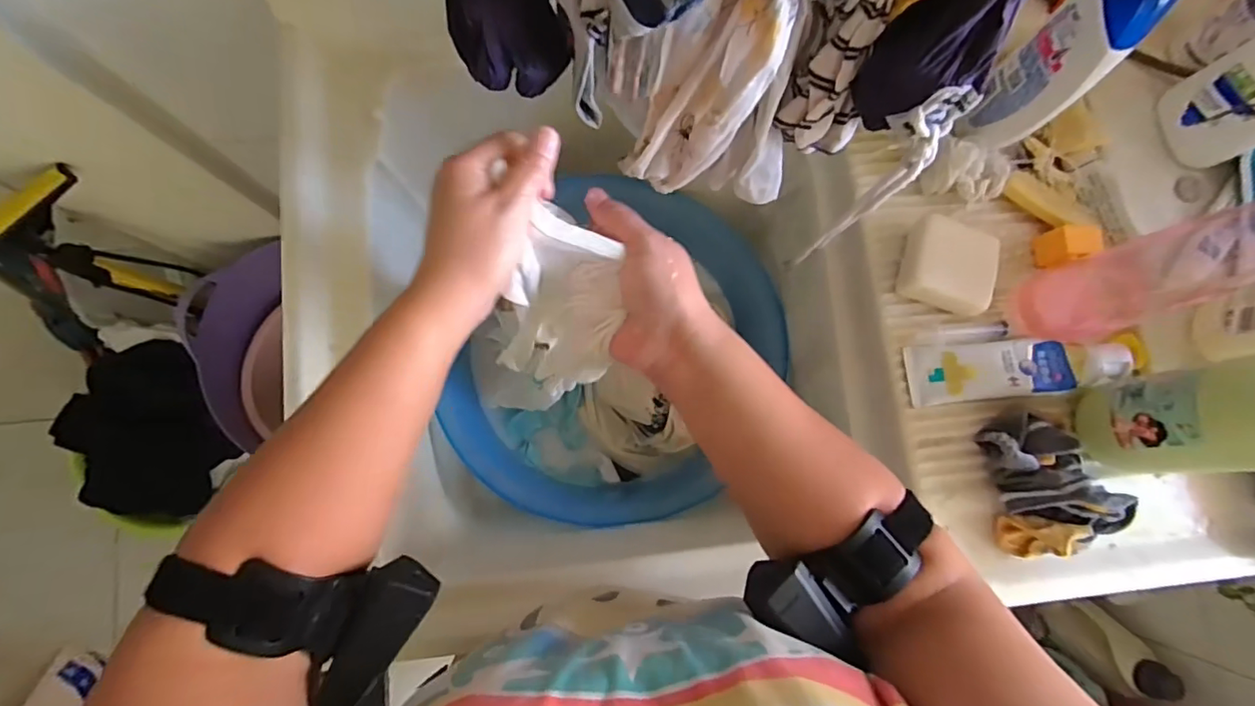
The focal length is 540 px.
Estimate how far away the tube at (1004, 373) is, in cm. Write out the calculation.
Opposite edges: (905, 378), (1134, 363)
Real span ~ 17.9 cm
Span in the image = sqrt((1134 - 905)**2 + (378 - 363)**2) = 229 px
Depth = focal length * real span / span in the image = 540 * 17.9 / 229 = 42.2 cm
